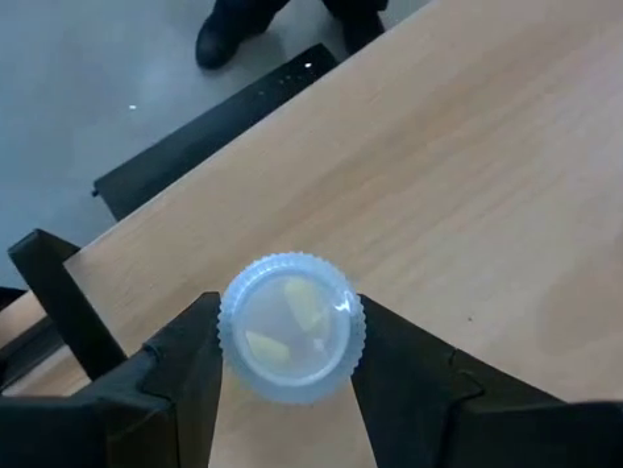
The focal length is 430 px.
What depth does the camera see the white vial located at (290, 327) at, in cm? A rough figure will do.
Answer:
9 cm
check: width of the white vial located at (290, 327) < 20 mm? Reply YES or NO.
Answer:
NO
